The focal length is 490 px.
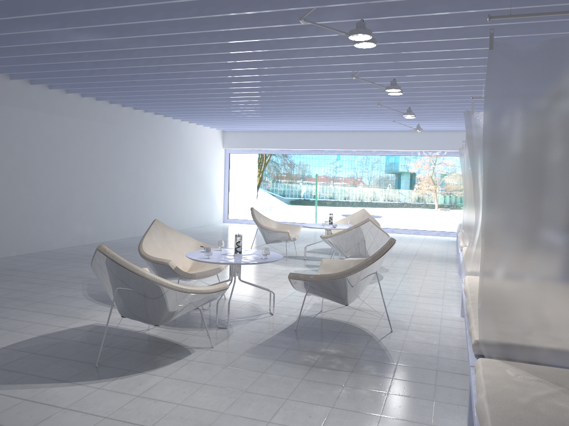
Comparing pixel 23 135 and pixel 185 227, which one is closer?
pixel 23 135

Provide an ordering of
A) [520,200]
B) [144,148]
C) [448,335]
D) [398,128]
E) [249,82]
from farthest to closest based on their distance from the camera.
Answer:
1. [398,128]
2. [144,148]
3. [249,82]
4. [448,335]
5. [520,200]

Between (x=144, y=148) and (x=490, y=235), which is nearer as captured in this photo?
(x=490, y=235)

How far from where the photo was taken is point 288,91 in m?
7.33

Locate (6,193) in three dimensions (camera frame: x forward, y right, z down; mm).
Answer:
(6831, -3855, -266)

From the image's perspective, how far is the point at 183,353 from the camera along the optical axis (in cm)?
331

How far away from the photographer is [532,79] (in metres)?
2.25

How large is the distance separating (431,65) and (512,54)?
3.22 metres

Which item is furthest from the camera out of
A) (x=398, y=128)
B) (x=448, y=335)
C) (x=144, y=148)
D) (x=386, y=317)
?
(x=398, y=128)

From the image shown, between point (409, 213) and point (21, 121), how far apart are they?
31.7ft

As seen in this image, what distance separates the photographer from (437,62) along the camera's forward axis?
17.4ft

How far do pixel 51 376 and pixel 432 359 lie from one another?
2.40 metres

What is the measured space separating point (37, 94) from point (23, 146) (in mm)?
823

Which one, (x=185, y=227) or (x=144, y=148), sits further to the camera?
(x=185, y=227)

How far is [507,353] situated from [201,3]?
10.7 ft

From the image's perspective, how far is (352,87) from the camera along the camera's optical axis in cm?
667

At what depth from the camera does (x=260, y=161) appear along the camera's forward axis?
14699 mm

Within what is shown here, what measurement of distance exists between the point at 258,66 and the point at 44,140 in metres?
3.81

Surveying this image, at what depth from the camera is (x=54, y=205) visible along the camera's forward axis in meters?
7.67

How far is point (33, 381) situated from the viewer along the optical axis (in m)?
2.78

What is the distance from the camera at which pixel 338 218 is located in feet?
46.0

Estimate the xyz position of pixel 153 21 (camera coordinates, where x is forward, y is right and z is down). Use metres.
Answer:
(4.42, -1.17, -1.72)

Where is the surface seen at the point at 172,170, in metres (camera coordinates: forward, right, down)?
(10.83, -2.46, -0.95)
